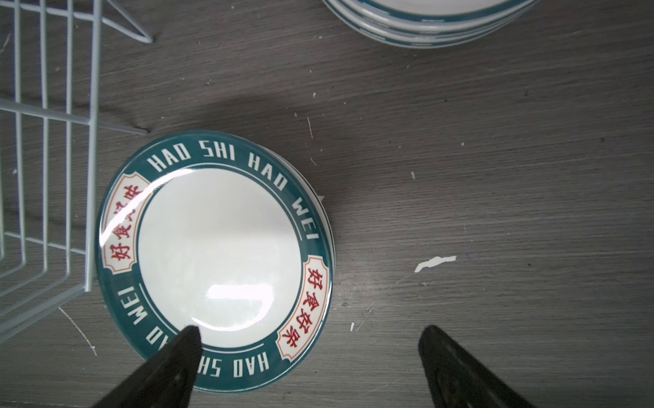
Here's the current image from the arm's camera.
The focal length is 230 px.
**how much do we shift the wrist sideways to center the fingers on the teal-rimmed plate at <214, 255>
[metres] Positive means left.**
0.078

**How far does the hand need to go straight ahead to be even with the teal-rimmed plate at <214, 255>? [metres]**
0.078

